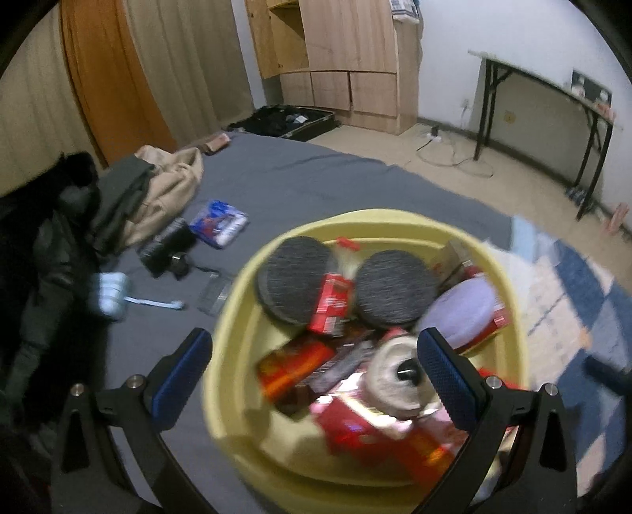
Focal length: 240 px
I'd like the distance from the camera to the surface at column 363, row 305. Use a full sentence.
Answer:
The depth of the surface at column 363, row 305 is 17.3 centimeters.
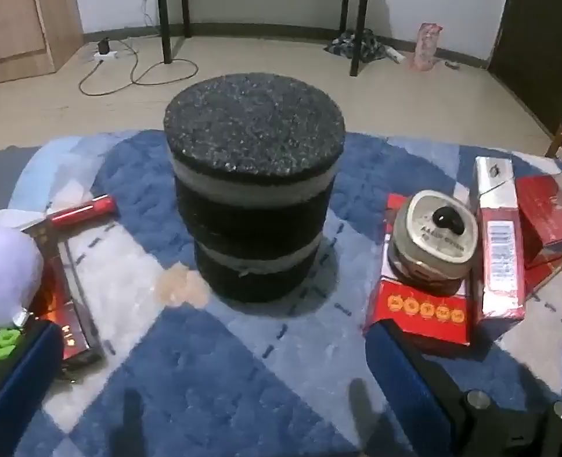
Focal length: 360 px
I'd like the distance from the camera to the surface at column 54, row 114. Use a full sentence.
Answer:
The depth of the surface at column 54, row 114 is 111.4 centimeters.
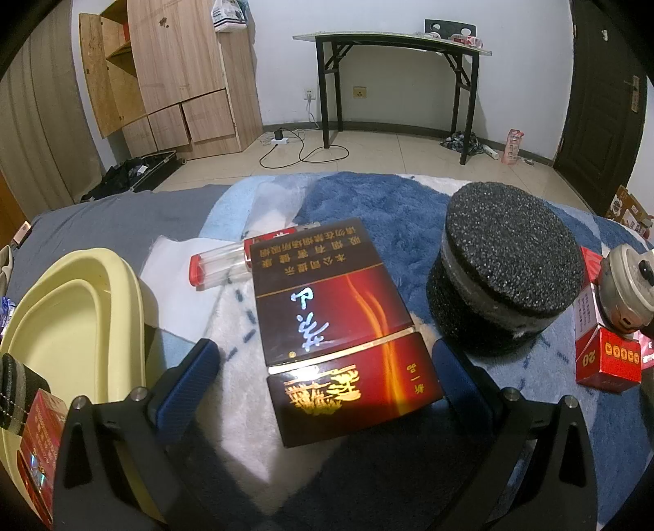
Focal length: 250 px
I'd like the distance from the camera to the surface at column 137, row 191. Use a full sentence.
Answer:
The depth of the surface at column 137, row 191 is 116.5 centimeters.
